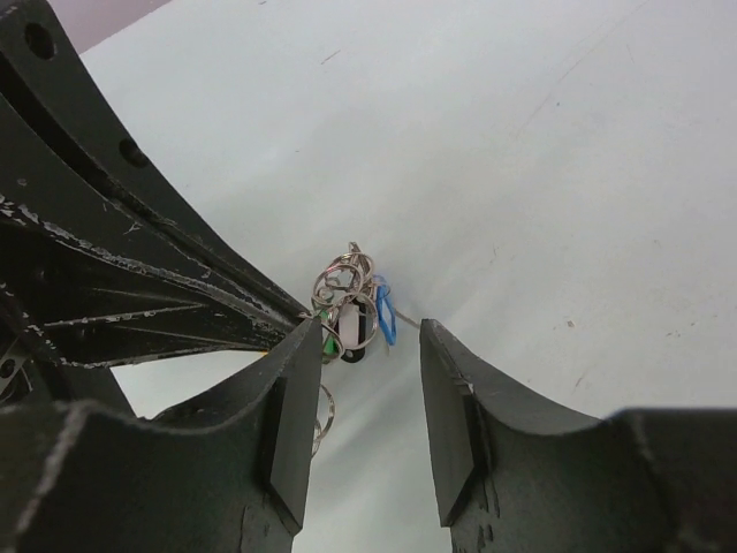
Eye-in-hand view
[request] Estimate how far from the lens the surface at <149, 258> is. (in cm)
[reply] The surface at <149, 258> sits about 12.9 cm away.
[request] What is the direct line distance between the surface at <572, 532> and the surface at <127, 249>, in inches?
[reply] Straight line: 4.9 in.
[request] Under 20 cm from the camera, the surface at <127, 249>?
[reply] Yes.
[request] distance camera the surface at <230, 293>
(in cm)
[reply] It's roughly 14.6 cm from the lens.
